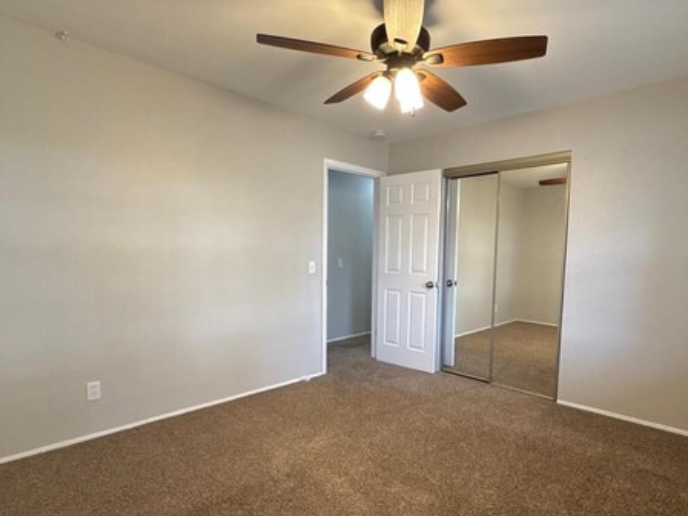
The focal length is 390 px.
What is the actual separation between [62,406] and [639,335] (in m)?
4.02

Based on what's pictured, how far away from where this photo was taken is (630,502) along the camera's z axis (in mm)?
1789

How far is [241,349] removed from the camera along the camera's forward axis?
3.42m

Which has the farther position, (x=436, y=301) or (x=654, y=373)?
(x=436, y=301)

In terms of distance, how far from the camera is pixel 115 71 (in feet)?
9.22

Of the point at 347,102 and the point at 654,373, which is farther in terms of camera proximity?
the point at 347,102

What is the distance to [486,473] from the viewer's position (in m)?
2.11

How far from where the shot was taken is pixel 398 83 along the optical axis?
197 cm

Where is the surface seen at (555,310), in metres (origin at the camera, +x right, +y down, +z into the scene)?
(3.42, 0.87, 5.96)

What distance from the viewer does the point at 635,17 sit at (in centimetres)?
200

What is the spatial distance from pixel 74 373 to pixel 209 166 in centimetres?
171

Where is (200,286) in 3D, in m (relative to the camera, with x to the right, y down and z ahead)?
(-1.11, 0.24, 3.18)

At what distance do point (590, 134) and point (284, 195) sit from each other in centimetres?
260

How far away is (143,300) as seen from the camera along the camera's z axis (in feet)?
9.56

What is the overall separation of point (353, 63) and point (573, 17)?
4.21 feet

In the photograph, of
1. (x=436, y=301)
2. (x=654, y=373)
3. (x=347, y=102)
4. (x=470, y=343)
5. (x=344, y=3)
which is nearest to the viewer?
(x=344, y=3)

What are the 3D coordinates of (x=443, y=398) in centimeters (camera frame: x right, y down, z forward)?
(88, 124, 326)

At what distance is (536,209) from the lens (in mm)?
6259

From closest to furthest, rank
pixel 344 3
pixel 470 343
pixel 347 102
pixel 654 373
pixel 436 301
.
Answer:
1. pixel 344 3
2. pixel 654 373
3. pixel 347 102
4. pixel 436 301
5. pixel 470 343

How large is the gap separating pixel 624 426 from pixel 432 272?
208 centimetres

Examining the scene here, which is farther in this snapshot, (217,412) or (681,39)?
(217,412)

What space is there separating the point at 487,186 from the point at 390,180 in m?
1.94

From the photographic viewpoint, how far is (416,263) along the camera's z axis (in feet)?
13.4
